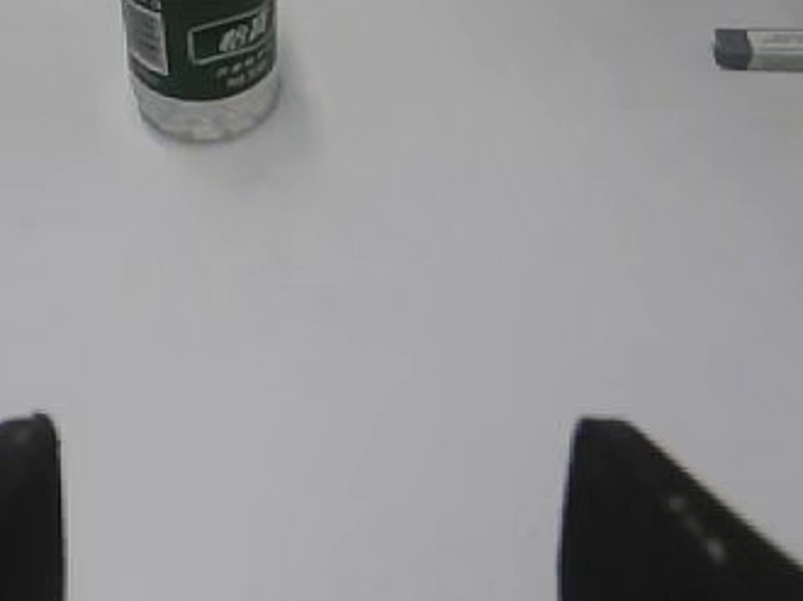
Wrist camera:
In a per-half count of items, which half's total, left or right, does the loose eraser add to?
[1] left
[2] right
Answer: 2
Would rotating the camera to the left push the loose eraser further from the centre of view?
[1] no
[2] yes
Answer: 2
